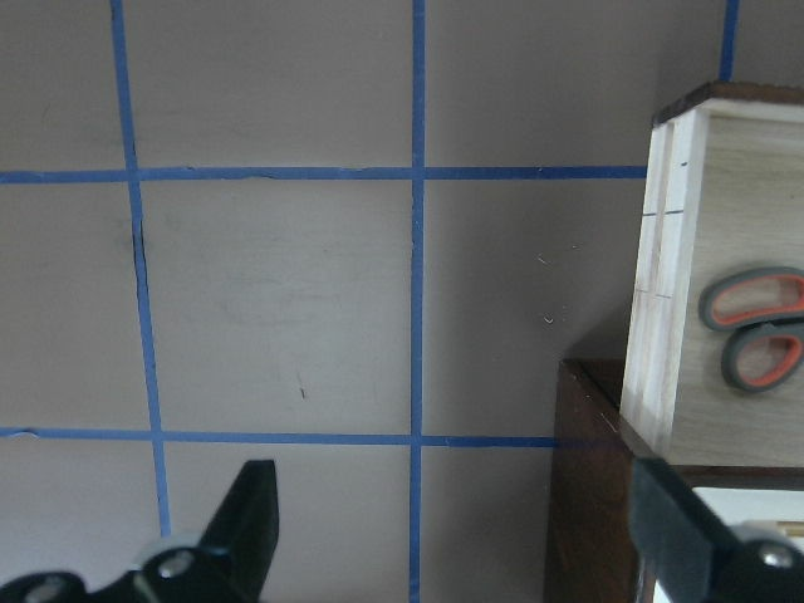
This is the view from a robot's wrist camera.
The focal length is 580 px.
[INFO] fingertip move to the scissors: right by 208 mm, up by 35 mm, forward by 206 mm
